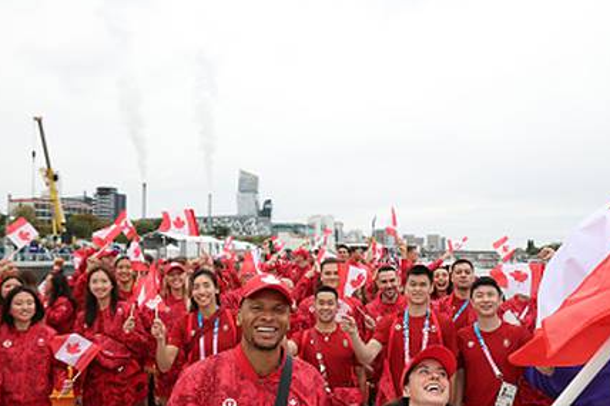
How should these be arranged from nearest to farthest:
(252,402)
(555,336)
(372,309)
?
(555,336) → (252,402) → (372,309)

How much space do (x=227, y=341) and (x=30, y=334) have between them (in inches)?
57.2

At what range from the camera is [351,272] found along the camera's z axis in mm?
4720

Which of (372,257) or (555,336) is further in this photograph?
(372,257)

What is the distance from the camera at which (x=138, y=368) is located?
3.99 meters

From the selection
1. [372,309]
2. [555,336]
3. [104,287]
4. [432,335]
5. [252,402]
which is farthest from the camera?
[372,309]

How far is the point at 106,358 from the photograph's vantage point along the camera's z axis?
12.5ft

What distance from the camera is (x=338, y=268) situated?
528cm

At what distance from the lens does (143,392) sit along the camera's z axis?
4043 mm

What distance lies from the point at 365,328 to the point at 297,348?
3.38 feet

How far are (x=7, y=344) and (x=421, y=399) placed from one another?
3138 mm

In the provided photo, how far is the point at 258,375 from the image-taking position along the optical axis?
1.83m

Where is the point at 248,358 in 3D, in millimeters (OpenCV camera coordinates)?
(-210, 599, 1849)

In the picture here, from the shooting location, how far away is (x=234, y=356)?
188 centimetres

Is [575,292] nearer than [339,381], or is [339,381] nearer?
[575,292]

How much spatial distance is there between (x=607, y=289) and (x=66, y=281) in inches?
212

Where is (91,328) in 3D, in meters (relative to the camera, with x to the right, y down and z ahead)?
(-1.74, 1.05, 4.09)

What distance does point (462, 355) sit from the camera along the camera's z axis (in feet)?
10.9

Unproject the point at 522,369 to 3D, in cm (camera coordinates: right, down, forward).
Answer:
(152, 117, 327)

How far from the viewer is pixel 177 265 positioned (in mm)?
4761

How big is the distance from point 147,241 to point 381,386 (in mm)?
54325

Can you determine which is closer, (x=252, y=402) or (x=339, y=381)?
(x=252, y=402)

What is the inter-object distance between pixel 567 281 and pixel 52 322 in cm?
481
